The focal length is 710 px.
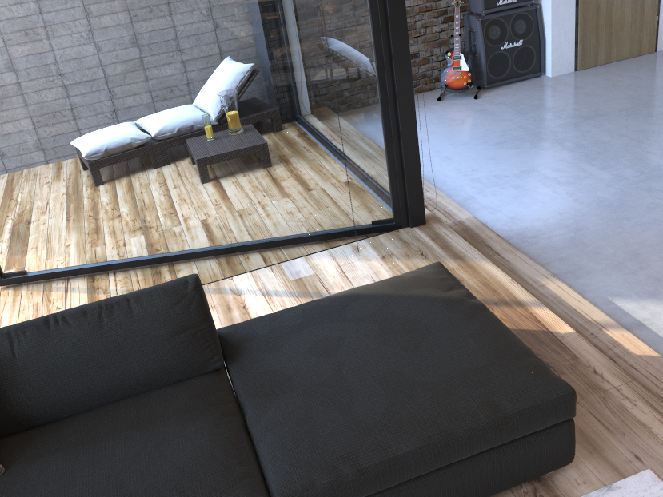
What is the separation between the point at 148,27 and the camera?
3.63m

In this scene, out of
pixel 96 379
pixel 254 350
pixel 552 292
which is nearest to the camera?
pixel 96 379

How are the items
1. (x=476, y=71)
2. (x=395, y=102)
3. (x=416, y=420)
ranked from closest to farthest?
(x=416, y=420), (x=395, y=102), (x=476, y=71)

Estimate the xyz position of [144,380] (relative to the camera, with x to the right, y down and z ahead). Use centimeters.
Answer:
(-65, 46, 248)

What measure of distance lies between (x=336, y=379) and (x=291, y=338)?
331 millimetres

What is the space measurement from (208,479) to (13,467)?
663mm

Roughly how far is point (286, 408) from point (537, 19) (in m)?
5.80

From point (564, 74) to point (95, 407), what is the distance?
238 inches

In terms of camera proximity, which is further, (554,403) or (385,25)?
(385,25)

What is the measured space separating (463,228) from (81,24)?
2.38 m

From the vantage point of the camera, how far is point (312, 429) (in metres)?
2.21

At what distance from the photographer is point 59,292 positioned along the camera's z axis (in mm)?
4153

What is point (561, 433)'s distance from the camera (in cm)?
228

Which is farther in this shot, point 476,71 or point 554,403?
point 476,71

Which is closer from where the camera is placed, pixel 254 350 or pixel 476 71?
pixel 254 350

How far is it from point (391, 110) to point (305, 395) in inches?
77.3

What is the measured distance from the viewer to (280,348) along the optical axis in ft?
8.59

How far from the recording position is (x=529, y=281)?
363 centimetres

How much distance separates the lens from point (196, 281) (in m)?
2.52

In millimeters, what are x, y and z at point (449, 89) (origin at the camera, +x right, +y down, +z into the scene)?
(1140, -1546, 6849)

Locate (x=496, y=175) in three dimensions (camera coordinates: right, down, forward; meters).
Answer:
(1.20, -0.53, 5.14)

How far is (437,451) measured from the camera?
2127 millimetres

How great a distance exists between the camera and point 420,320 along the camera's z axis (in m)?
2.62
